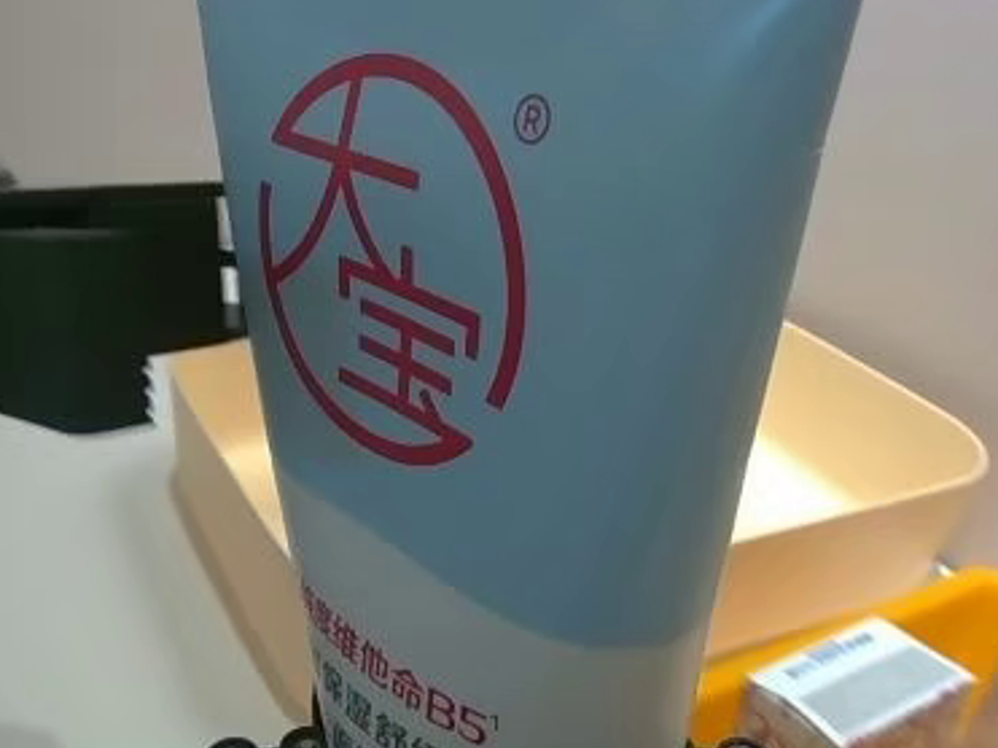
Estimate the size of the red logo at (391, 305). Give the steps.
True span ≈ 3.5 cm
Endpoints: (391, 55), (391, 458)
Apparent span = 458 − 55 = 403 px
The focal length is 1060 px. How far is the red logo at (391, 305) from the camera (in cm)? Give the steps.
Depth = focal length × true span ÷ apparent span = 1060 × 3.5 ÷ 403 = 9.2 cm
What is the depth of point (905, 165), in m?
0.529
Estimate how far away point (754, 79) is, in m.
0.069
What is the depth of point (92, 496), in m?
0.528
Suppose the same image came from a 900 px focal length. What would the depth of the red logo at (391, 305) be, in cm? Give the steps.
Depth = focal length × true span ÷ apparent span = 900 × 3.5 ÷ 403 = 7.8 cm
